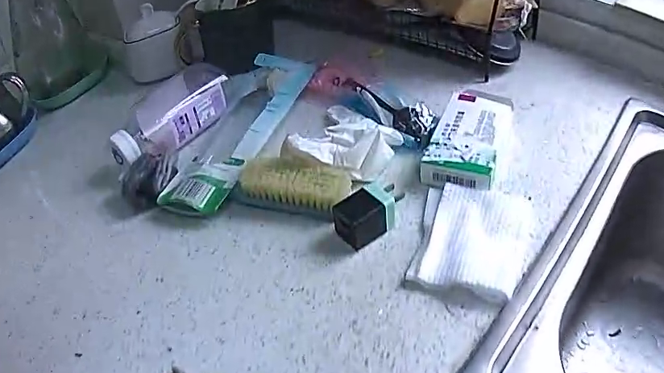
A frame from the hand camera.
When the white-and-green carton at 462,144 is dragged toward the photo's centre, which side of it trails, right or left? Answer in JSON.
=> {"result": "right"}
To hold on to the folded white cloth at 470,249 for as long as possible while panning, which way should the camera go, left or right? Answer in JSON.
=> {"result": "right"}
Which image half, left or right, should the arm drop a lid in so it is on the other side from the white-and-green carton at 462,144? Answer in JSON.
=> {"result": "left"}
